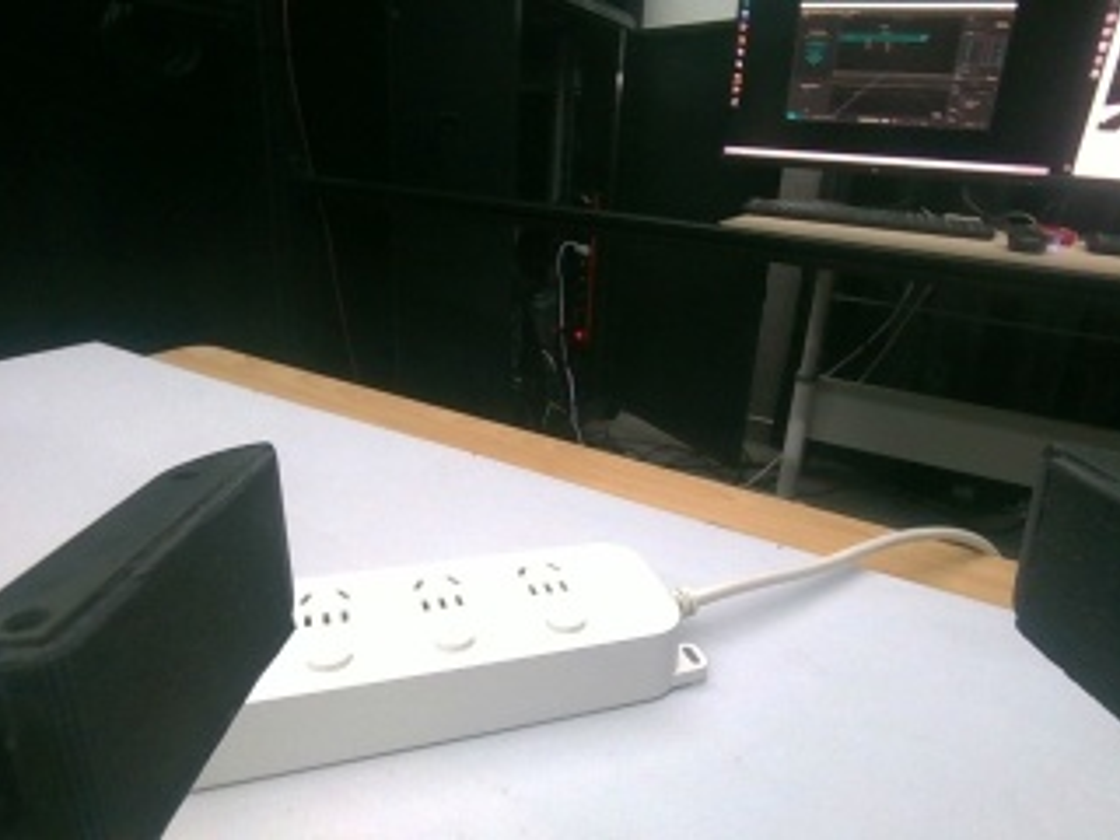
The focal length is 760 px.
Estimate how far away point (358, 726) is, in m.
0.250
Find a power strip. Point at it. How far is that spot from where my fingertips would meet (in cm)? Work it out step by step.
Where the fingertips would meet: at (626, 464), depth ≈ 11.2 cm
Power strip: at (446, 652), depth ≈ 26.3 cm
Ahead = object depth - fingertip depth = 26.3 - 11.2 = 15.1 cm
Right of the fingertips ≈ -5.0 cm
Down from the fingertips ≈ 7.4 cm
Distance = √(ahead² + right² + down²) = √(15.1² + (-5.0)² + 7.4²) = 17.5 cm
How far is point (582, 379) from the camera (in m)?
2.381
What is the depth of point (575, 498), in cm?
44.8
